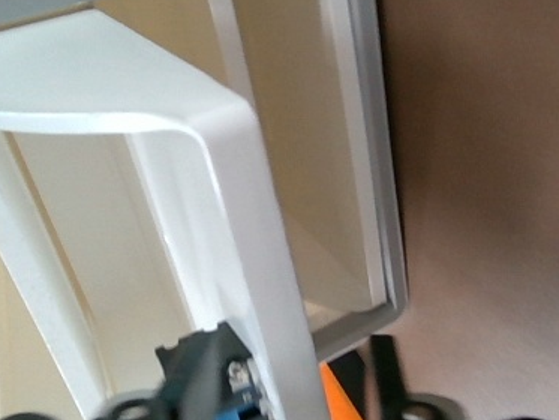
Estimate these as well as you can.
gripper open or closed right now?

It's open, with the black fingers apart.

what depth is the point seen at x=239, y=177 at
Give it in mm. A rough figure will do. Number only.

122

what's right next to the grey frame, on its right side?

a plain brown surface

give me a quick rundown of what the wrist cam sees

A white plastic drawer or bin-like piece fills the left side, in front of a grey-framed unit with a cream interior. A plain brown surface takes up the right side. Black gripper parts with bits of orange and blue show along the bottom edge.

